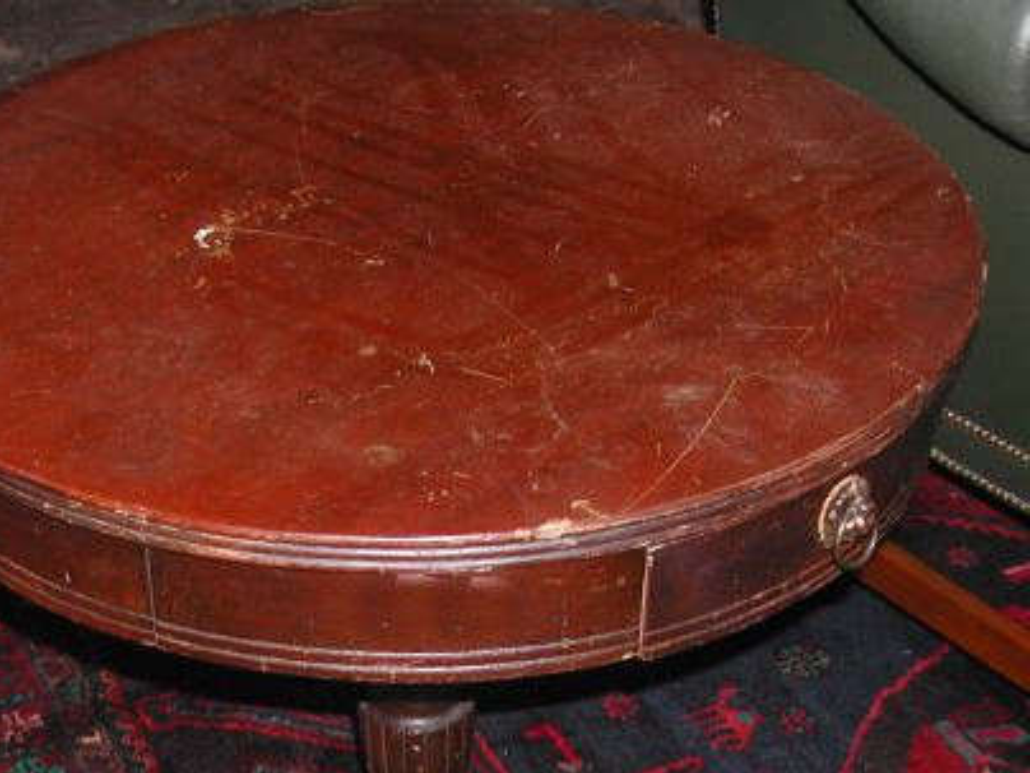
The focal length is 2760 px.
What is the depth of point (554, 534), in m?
1.407
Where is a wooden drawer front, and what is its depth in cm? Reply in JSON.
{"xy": [401, 618], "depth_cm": 143.2}
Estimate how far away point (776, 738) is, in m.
2.178
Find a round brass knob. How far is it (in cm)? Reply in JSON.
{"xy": [850, 524], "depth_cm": 148.9}
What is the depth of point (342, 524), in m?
1.414
